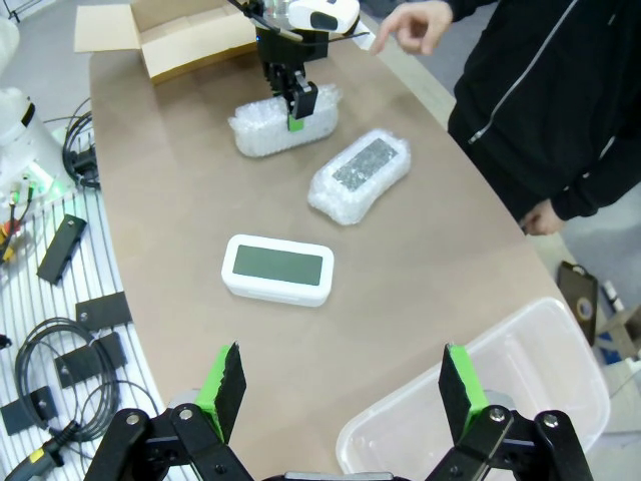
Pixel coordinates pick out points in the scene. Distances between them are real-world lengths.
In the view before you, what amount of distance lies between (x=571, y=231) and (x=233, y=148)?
1849 millimetres

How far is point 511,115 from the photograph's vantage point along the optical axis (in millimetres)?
563

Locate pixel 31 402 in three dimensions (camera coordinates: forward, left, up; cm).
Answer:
(47.4, 53.2, -28.2)

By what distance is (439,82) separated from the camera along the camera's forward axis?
1.981 m

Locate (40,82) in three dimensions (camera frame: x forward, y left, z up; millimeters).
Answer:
(1594, 1724, 1025)

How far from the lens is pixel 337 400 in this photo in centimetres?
42.6

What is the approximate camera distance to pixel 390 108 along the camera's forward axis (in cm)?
63.6

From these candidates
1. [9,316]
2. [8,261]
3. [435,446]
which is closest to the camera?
[435,446]

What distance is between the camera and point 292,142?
0.553 m

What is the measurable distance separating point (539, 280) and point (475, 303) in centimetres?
13.5

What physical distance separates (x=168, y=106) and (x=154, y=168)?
148 mm

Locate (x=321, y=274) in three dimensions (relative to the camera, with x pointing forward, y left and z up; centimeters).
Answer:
(44.3, -0.1, -3.1)

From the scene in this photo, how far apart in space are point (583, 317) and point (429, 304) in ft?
4.865

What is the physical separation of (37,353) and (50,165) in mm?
408

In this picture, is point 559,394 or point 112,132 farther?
point 112,132

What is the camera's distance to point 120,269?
475mm

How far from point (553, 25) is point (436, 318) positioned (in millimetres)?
497

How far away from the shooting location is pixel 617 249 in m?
1.627

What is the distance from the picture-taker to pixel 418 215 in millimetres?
542

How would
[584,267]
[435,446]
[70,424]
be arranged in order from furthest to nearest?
[584,267], [70,424], [435,446]

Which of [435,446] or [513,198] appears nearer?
[435,446]

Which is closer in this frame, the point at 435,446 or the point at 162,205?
the point at 435,446

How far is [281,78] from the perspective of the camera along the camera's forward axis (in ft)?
1.506
